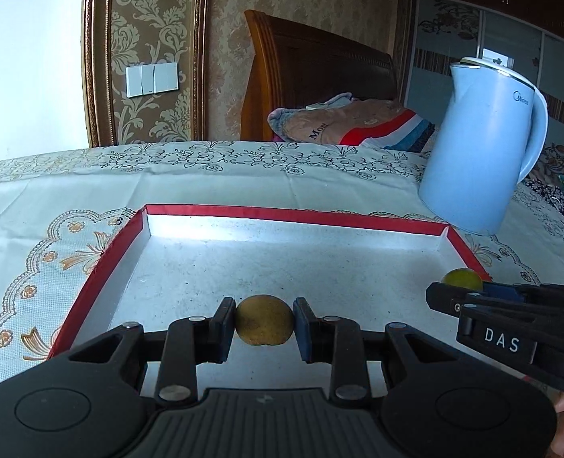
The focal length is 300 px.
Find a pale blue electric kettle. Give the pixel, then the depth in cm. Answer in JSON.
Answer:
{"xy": [482, 145], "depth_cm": 31.8}

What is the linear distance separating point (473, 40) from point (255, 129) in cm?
312.5

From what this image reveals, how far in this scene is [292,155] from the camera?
506 millimetres

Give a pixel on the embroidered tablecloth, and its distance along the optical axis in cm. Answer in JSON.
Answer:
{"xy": [25, 214], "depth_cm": 28.1}

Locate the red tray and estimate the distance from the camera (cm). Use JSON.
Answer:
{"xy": [291, 214], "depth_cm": 27.8}

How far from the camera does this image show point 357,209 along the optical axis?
1.207ft

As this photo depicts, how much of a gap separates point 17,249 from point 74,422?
0.999 ft

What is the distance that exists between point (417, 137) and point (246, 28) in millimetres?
1092

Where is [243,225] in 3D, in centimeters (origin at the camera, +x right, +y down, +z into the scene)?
(-3.6, -0.3, 27.6)

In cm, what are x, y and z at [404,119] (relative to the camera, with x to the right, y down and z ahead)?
(70.7, -62.9, 154.9)

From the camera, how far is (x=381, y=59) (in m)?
2.015

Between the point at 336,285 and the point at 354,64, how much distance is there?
1.781 meters

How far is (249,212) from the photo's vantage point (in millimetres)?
273

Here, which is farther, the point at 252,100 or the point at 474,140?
the point at 252,100

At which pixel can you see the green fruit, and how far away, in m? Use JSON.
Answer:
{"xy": [461, 277], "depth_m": 0.180}

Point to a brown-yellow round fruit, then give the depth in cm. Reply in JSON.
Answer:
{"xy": [263, 320], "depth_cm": 13.4}

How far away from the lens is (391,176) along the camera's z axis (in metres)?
0.479

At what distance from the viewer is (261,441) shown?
45 millimetres

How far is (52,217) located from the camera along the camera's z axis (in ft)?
0.929

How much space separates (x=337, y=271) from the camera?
0.262 meters

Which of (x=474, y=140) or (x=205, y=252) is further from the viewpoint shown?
(x=474, y=140)

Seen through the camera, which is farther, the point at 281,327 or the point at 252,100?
the point at 252,100
